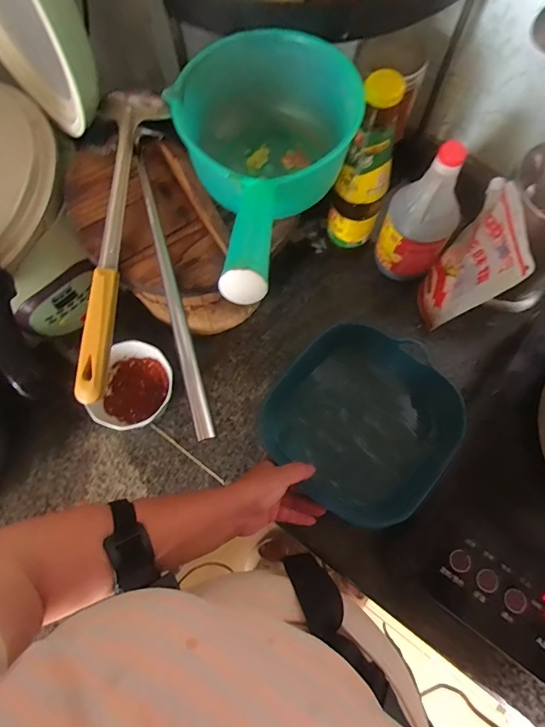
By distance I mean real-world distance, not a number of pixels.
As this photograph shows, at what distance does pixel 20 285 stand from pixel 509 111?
0.67 meters

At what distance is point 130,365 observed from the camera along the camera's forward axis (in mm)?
612

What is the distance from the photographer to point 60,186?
0.49 metres

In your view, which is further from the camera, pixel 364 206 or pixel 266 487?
pixel 364 206

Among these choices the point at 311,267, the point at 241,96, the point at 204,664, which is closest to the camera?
the point at 204,664

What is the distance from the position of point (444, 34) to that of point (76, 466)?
718 mm

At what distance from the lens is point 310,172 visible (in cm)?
37.3

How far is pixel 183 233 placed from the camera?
1.463ft

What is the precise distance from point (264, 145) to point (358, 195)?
136 millimetres

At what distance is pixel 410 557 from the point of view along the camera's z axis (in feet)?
1.75

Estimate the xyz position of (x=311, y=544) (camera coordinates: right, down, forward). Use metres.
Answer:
(0.050, 0.233, 0.554)

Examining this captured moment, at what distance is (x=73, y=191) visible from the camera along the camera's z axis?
0.47 metres

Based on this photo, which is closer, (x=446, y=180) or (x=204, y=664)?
(x=204, y=664)

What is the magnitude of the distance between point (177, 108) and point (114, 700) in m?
0.43

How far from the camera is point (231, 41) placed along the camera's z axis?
392mm

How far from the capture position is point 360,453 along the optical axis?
1.802 ft

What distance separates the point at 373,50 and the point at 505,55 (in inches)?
6.83

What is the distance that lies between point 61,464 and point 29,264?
27.2 centimetres

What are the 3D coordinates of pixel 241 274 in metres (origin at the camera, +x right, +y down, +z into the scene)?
(-0.021, -0.061, 0.296)

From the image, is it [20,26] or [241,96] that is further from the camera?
[20,26]

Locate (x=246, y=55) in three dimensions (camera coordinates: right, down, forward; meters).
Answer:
(-0.024, -0.288, 0.402)

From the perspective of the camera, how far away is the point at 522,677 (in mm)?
494

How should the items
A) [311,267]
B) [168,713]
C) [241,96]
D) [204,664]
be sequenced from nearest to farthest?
[168,713] → [204,664] → [241,96] → [311,267]
